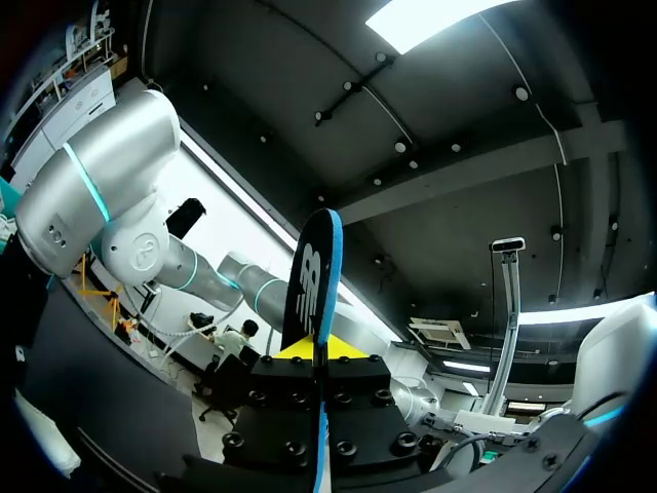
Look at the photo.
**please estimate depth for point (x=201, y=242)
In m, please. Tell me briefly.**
Point (x=201, y=242) is at a depth of 2.74 metres.

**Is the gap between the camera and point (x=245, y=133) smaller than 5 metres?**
Yes.

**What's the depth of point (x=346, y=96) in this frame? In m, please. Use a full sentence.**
From the viewpoint of this photo, point (x=346, y=96) is 1.85 metres away.

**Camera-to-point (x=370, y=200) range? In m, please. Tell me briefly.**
Looking through the camera, point (x=370, y=200) is about 2.49 metres away.

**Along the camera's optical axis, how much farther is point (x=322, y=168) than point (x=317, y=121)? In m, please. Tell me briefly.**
Depth-wise, point (x=322, y=168) exceeds point (x=317, y=121) by 0.66 metres.

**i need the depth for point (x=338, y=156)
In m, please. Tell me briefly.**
In camera coordinates, point (x=338, y=156) has a depth of 2.63 metres.

